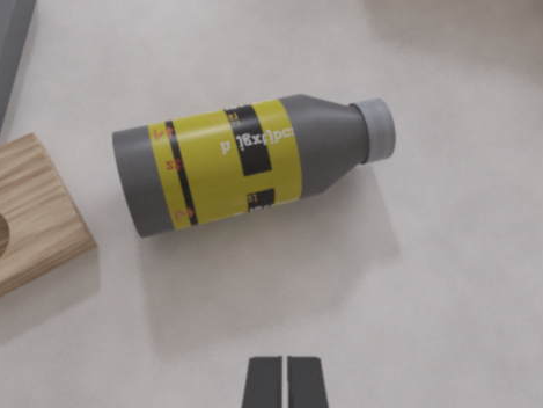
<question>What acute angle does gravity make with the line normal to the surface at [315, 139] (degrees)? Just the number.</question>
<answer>20</answer>
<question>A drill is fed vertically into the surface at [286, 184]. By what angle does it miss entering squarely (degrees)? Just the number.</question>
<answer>62</answer>
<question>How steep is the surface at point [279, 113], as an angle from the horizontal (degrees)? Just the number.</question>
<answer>19</answer>
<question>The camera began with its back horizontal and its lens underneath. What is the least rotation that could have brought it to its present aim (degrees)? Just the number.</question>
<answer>20</answer>
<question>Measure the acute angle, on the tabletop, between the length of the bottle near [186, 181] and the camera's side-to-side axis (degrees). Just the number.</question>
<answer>16</answer>
